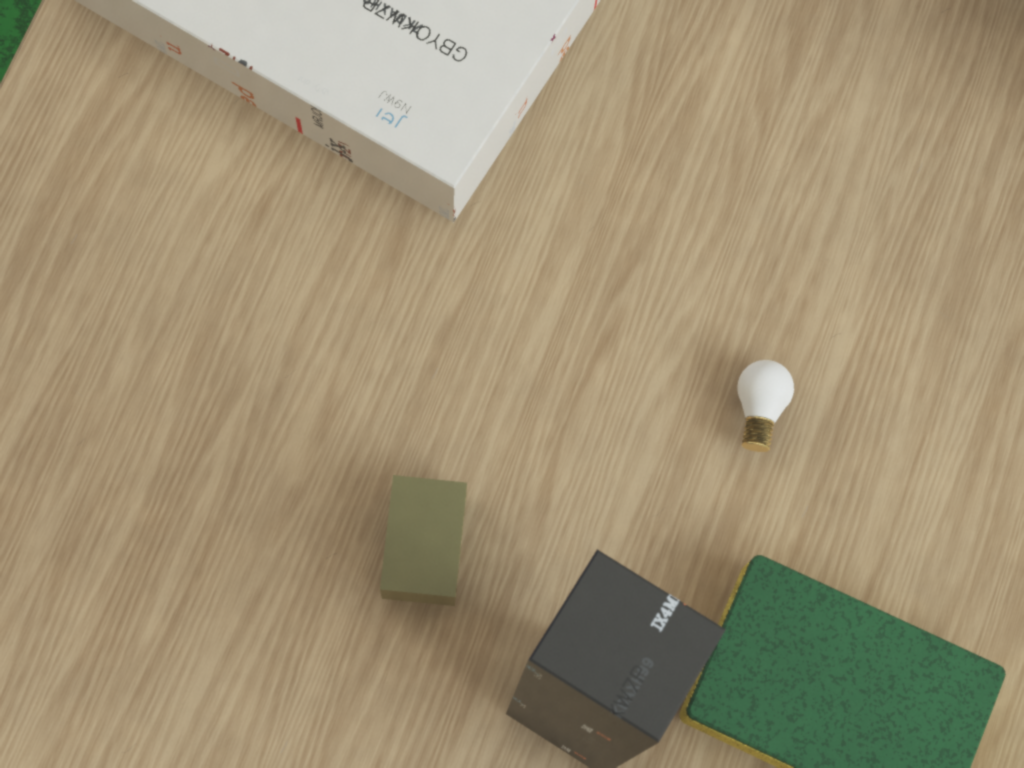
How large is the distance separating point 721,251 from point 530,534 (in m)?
0.148

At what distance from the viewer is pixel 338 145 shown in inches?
29.33

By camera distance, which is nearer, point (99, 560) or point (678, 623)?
point (678, 623)

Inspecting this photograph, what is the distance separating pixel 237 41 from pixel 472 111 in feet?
0.332

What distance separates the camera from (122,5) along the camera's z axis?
741mm

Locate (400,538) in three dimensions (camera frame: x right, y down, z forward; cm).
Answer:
(-4.4, 6.0, 68.9)

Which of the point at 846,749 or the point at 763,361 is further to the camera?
the point at 763,361

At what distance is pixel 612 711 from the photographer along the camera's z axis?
51.3cm

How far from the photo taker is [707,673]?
677 mm

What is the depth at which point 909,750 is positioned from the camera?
2.205 feet

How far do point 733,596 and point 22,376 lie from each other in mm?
303

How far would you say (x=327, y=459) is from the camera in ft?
2.366

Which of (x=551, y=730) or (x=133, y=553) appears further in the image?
(x=133, y=553)

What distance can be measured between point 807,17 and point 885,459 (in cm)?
20.3

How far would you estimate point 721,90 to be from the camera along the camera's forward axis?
0.772m

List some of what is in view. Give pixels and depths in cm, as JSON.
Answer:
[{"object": "box", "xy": [612, 666], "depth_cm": 51.6}, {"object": "sponge", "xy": [836, 681], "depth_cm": 67.8}]

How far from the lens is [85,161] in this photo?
751mm

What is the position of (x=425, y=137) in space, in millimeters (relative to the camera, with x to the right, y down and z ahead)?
(-35, -100, 717)
